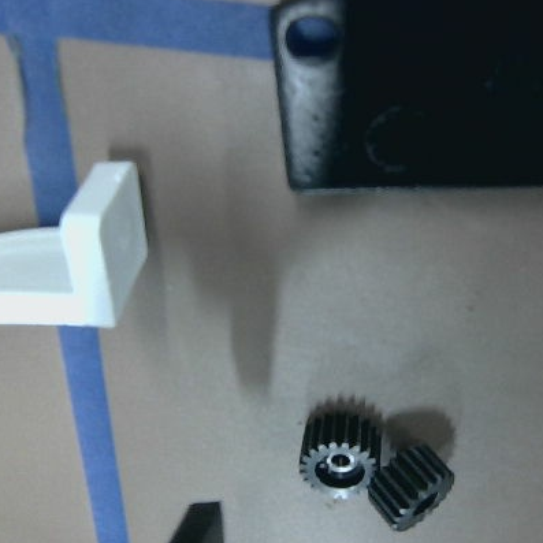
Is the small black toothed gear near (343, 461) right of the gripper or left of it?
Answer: left
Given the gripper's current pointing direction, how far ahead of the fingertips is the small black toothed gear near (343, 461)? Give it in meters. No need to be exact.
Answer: 0.01
